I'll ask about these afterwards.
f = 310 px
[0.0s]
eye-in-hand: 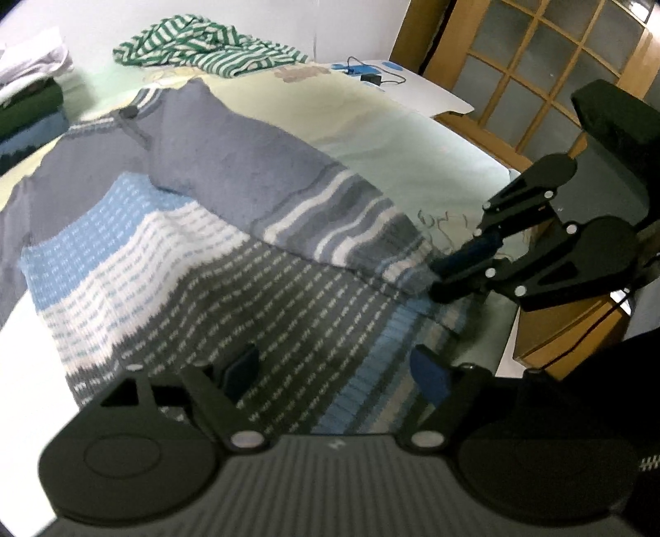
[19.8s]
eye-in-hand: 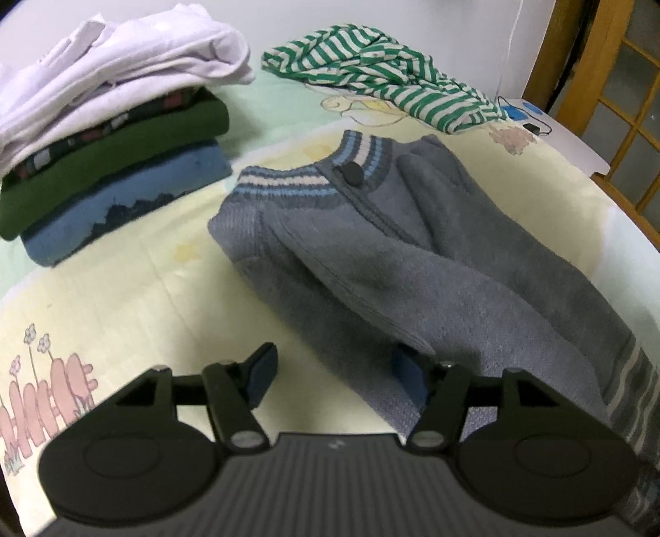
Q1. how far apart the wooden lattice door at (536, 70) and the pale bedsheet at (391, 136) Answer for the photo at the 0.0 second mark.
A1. 133.1 centimeters

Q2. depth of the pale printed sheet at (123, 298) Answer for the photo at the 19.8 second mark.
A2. 17.2 centimeters

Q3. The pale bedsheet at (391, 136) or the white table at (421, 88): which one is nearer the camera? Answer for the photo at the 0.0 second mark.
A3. the pale bedsheet

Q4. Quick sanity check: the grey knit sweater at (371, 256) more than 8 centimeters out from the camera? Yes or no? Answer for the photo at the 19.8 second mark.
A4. yes

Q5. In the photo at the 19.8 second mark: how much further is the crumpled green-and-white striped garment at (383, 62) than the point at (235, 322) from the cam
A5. 18.5 centimeters

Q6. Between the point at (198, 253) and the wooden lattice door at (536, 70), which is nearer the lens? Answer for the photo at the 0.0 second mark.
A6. the point at (198, 253)

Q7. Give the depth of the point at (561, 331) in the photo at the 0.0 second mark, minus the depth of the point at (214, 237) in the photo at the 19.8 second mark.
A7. 75.9 centimeters

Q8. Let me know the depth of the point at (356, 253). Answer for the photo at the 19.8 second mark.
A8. 17.4 centimeters

